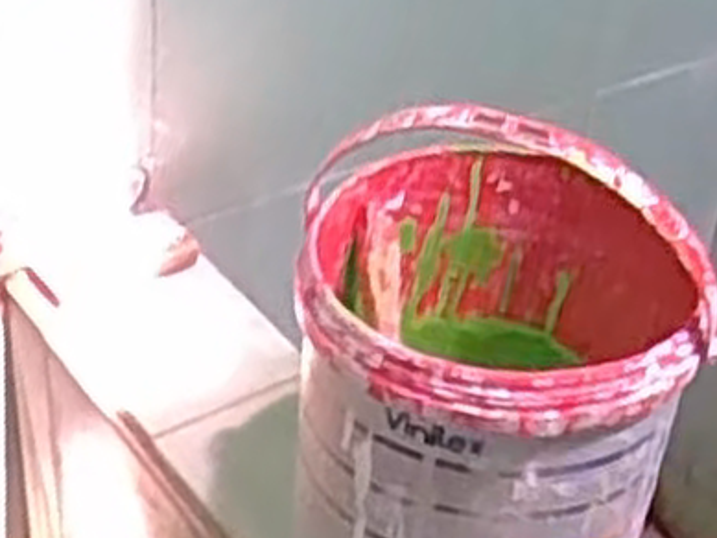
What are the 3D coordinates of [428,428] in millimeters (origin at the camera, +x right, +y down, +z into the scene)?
(29, 67, 608)

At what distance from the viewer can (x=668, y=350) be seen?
607mm

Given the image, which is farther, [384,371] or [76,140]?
[76,140]

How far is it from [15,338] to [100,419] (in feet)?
0.30

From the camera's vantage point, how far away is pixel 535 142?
565mm

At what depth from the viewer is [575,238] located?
0.74 meters

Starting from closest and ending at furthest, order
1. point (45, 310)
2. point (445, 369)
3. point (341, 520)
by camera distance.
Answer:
point (445, 369) < point (341, 520) < point (45, 310)

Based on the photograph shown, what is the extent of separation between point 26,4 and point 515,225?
0.34 meters

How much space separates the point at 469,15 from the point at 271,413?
52.6 centimetres

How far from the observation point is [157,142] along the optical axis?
0.98 metres

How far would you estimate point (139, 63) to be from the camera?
0.95 meters

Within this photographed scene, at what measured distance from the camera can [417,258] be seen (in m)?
0.76

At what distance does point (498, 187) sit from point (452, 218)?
0.101 ft

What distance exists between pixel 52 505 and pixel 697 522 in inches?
30.99

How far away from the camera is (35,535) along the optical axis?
109.0 cm

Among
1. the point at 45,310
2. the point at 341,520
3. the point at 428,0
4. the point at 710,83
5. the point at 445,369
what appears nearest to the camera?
the point at 445,369

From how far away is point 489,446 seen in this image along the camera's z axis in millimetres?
608

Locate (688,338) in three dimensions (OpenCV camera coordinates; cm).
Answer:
(13.7, 2.9, 61.1)

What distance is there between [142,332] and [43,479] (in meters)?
0.17

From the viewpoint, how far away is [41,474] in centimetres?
103.0

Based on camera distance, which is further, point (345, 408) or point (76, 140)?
point (76, 140)

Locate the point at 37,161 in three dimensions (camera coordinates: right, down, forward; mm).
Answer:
(-208, -70, 924)
